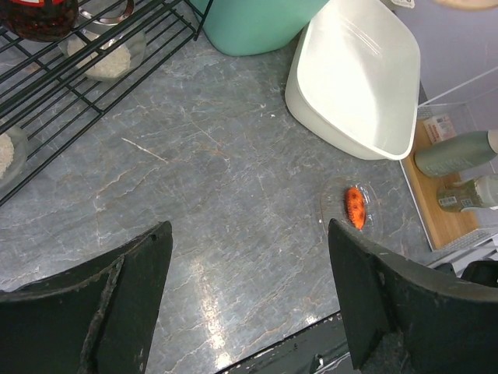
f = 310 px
Horizontally, the orange scrap at (355,202) is offset from the gripper to the right.
To center on the red-lidded jar at (36,19), the arm must translate left.
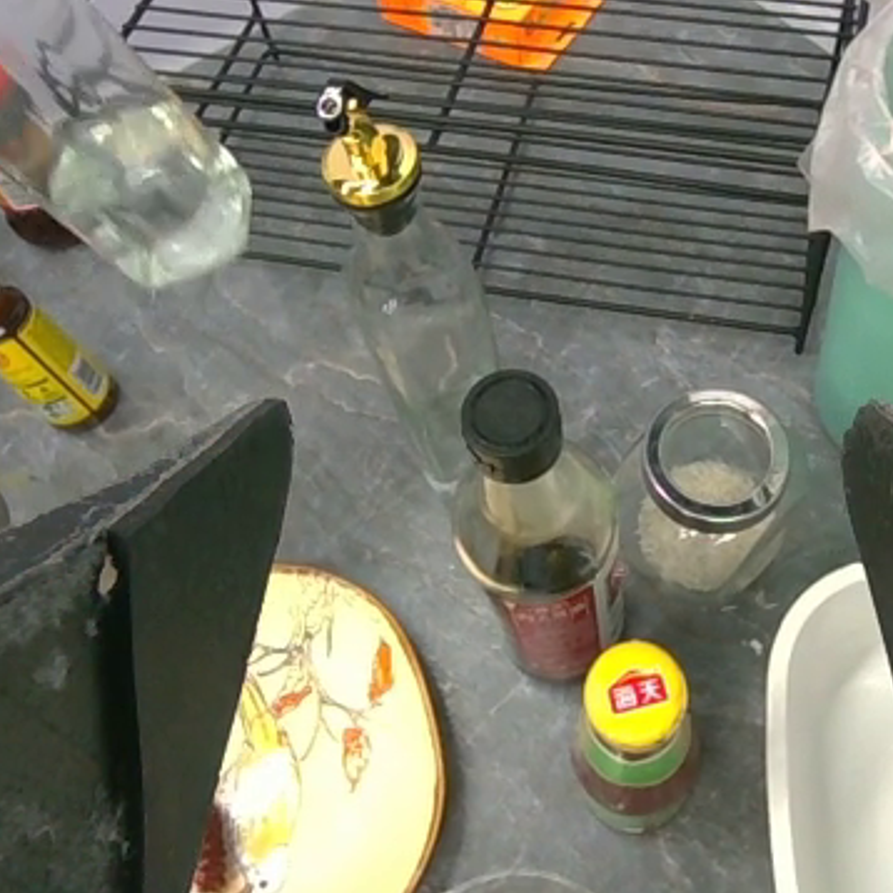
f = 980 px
Horizontally, the plate at (328,791) is offset from the gripper to the left.
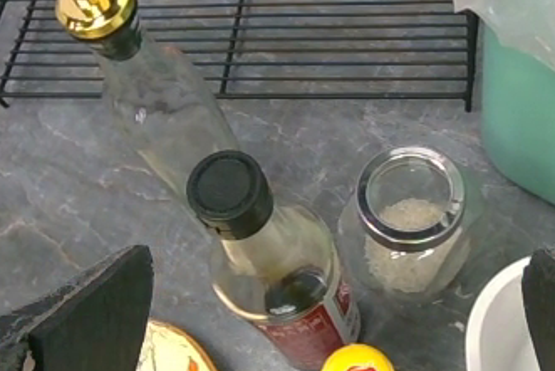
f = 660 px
Horizontally, the gold cap at (96,4) is offset from the gripper to the left.
